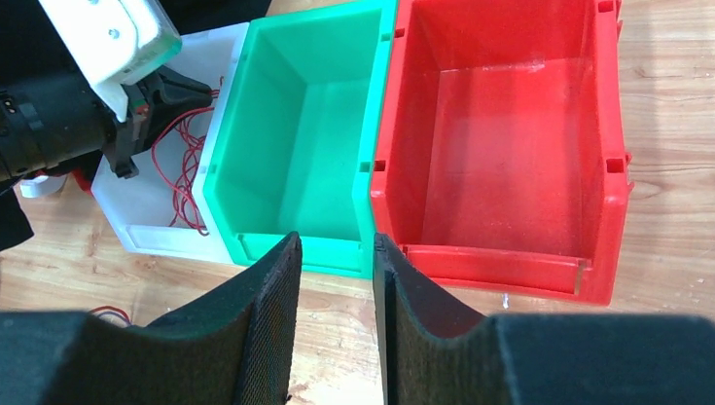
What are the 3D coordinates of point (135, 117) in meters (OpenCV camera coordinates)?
(-0.136, -0.052, 0.252)

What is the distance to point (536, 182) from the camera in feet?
0.890

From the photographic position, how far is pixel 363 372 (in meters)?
0.281

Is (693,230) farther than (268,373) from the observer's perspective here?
Yes

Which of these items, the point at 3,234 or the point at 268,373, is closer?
the point at 268,373

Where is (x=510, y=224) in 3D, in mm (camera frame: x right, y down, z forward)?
(98, 14, 270)

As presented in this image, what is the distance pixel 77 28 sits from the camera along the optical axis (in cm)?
19.9

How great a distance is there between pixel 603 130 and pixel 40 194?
570 millimetres

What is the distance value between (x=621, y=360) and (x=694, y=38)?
0.323 m

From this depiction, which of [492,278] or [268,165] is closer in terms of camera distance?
[492,278]

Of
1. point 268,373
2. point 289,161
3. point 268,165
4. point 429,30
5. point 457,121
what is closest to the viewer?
point 268,373

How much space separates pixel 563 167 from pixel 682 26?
0.397 ft

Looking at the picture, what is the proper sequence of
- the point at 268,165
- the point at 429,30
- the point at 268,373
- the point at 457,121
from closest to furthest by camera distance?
1. the point at 268,373
2. the point at 429,30
3. the point at 457,121
4. the point at 268,165

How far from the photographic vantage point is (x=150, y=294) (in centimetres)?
37.8

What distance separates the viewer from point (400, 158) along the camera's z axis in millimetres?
246

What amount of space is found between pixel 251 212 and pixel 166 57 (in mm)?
124

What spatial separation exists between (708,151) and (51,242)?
23.30 inches

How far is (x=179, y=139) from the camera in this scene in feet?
1.301

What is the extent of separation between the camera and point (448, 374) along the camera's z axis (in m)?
0.045

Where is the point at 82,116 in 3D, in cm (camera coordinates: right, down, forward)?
(-16.5, -5.2, 24.6)

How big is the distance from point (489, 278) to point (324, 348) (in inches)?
5.11

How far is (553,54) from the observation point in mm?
285

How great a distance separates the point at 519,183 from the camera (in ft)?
0.903
